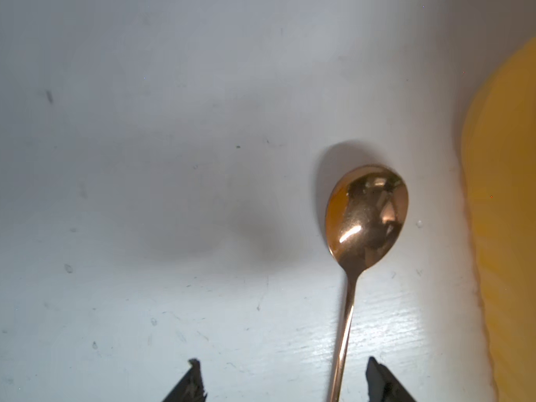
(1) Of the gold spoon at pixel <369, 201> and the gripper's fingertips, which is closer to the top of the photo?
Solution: The gold spoon at pixel <369, 201>.
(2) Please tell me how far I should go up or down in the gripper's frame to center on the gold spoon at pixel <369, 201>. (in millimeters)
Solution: Up: 44 mm.
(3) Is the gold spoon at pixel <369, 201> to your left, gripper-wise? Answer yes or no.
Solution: No.
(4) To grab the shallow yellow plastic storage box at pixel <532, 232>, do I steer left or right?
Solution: Right.
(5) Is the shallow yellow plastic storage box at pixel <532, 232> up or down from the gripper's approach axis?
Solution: Up.
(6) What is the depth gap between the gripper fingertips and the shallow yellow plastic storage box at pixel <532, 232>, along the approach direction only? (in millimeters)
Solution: 16 mm.
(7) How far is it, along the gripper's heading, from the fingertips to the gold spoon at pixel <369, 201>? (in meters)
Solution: 0.05 m.
